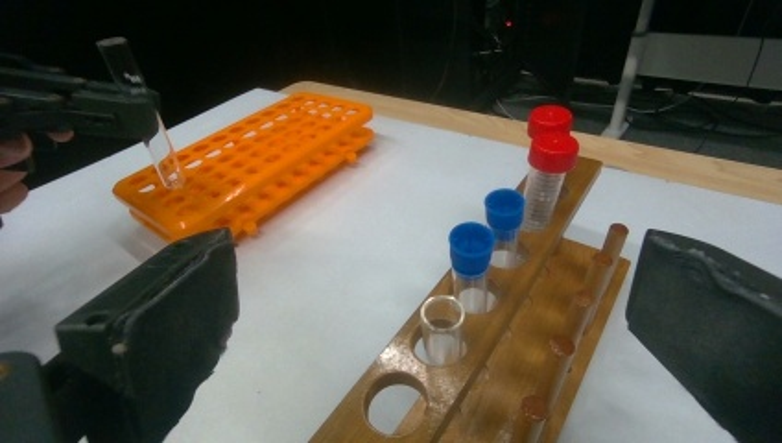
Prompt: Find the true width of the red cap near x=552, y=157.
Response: approximately 2.0 centimeters

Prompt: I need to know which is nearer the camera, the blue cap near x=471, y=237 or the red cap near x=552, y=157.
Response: the blue cap

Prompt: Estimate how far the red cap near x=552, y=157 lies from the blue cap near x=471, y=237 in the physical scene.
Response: approximately 5.9 centimeters

